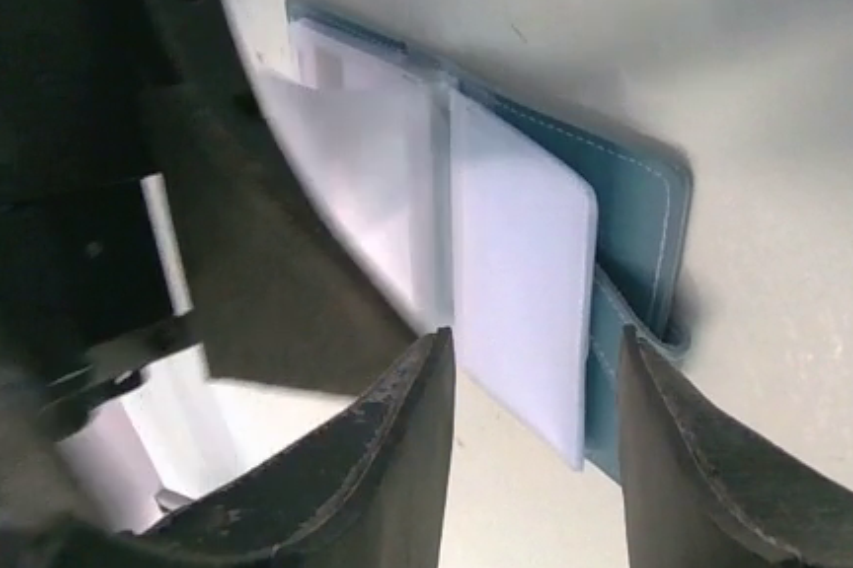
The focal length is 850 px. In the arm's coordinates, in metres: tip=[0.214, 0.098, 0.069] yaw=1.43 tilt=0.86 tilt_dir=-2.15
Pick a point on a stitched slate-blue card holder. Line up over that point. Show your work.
Stitched slate-blue card holder: pixel (636, 174)
Spot straight below the gripper: (735, 229)
Gap right in the image ≈ -0.026 m
Gap up in the image ≈ 0.005 m
Image right, in the arm's axes = (cos(yaw), sin(yaw)) = (cos(1.43), sin(1.43)) = (0.140, 0.990)
Image up, in the arm's axes = (-sin(yaw), cos(yaw)) = (-0.990, 0.140)
Move = gap right · image right + gap up · image up = -0.026 · (0.140, 0.990) + 0.005 · (-0.990, 0.140) = (-0.009, -0.025) m
Target = tip + move = (0.214, 0.098) + (-0.009, -0.025) = (0.205, 0.073) m
Distance to move = √((-0.009)² + (-0.025)²) = 0.027 m
Lined up to begin with (within 0.02 m)? 0.027 ≥ 0.02, so no
